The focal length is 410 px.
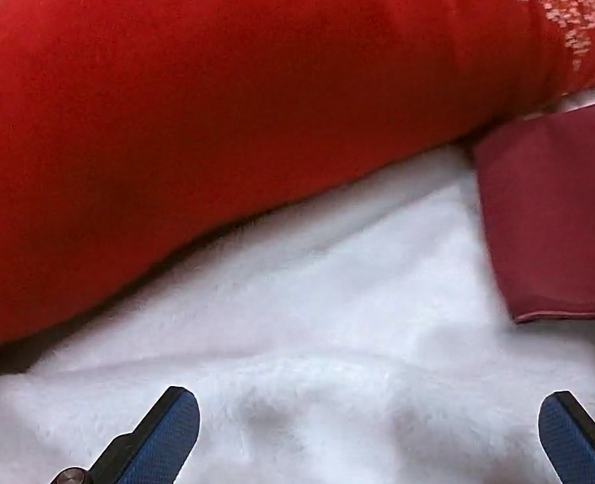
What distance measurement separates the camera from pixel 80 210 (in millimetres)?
125

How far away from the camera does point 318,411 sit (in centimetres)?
13.1

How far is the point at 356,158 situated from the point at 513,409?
0.12 m

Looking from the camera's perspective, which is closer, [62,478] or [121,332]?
[62,478]

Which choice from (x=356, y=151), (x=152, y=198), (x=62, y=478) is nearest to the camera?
(x=62, y=478)

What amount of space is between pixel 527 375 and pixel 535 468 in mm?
40

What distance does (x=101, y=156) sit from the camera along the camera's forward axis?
0.12 metres

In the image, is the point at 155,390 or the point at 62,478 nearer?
the point at 62,478

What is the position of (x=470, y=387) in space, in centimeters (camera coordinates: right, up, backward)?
(6.0, -5.1, -12.9)

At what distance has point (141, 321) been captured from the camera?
0.17m

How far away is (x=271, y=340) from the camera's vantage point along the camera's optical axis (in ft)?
0.53

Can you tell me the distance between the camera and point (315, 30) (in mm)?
128

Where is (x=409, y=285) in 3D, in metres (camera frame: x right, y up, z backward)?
(0.048, -0.019, -0.175)

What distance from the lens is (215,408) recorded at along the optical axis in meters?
0.14

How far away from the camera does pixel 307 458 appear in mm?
127

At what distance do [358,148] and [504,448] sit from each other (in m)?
0.13

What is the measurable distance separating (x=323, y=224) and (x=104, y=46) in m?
0.12

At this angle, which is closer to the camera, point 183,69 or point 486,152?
point 183,69

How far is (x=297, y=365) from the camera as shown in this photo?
144 millimetres

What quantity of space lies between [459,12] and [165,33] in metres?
0.12

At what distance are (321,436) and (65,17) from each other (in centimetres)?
16.3

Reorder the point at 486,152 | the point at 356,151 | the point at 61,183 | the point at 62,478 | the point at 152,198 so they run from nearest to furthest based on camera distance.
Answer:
the point at 62,478 < the point at 61,183 < the point at 152,198 < the point at 356,151 < the point at 486,152

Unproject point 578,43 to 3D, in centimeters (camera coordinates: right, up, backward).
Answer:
(16.5, 13.0, -19.1)
